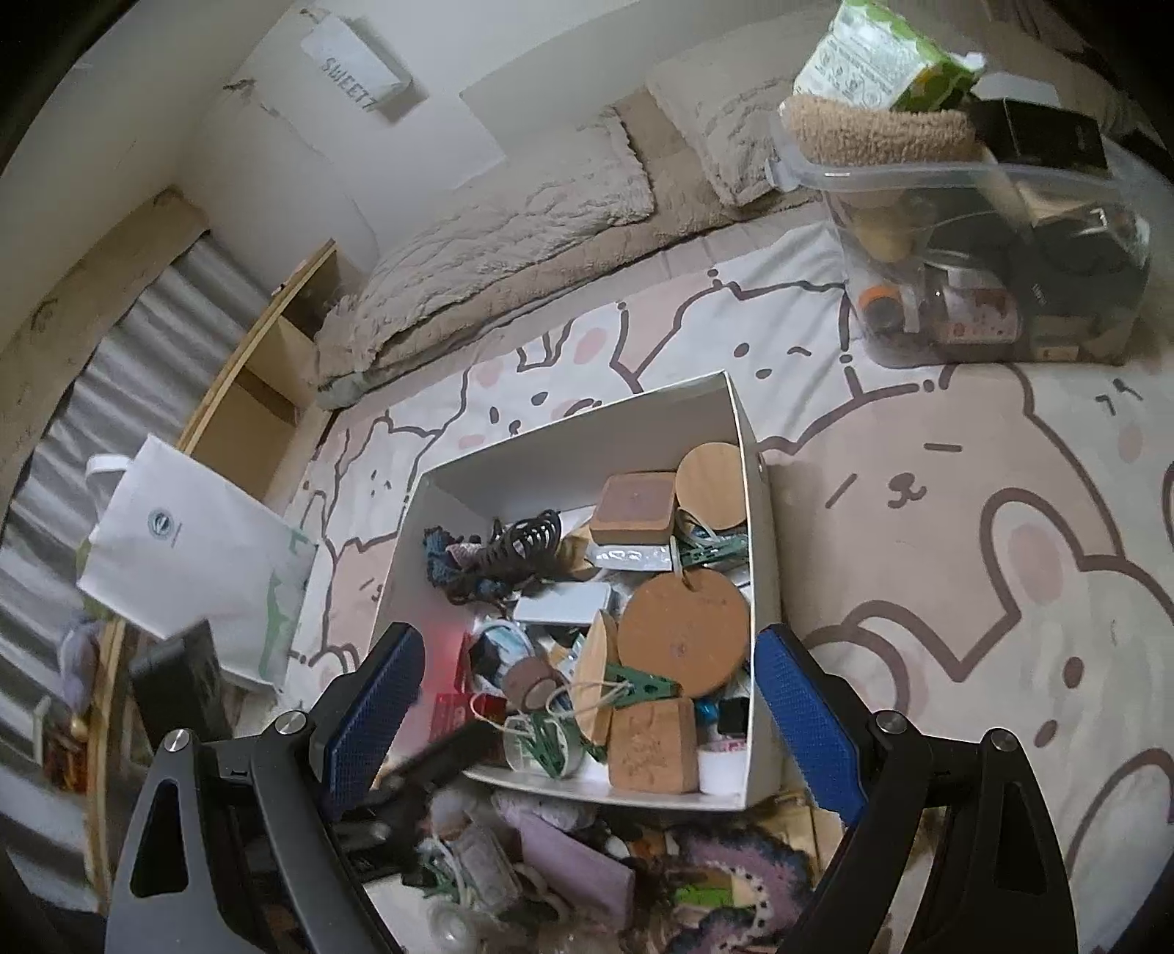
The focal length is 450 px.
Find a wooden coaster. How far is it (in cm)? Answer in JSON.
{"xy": [711, 494], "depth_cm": 34.1}
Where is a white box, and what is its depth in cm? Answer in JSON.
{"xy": [556, 465], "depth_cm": 40.1}
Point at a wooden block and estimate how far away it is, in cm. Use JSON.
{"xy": [654, 737], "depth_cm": 26.5}
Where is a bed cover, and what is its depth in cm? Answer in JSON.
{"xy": [976, 531], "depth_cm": 24.1}
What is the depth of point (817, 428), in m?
0.357
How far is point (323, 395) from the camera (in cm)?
93.0
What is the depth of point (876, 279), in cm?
30.7
